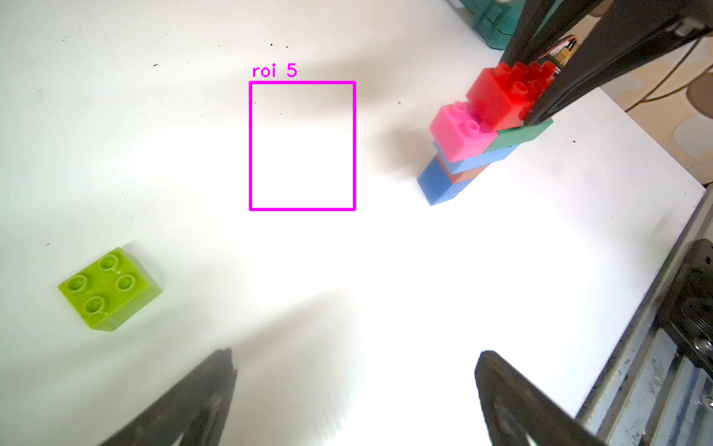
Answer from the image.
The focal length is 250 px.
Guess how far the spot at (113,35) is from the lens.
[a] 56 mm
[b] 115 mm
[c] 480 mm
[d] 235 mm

d

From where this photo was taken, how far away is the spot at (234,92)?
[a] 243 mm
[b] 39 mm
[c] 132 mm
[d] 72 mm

a

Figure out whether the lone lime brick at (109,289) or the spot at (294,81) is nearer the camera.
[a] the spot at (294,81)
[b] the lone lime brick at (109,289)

b

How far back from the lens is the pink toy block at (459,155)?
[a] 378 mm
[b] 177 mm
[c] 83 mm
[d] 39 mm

b

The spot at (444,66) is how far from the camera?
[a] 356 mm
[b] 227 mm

a

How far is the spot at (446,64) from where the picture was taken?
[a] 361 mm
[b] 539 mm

a

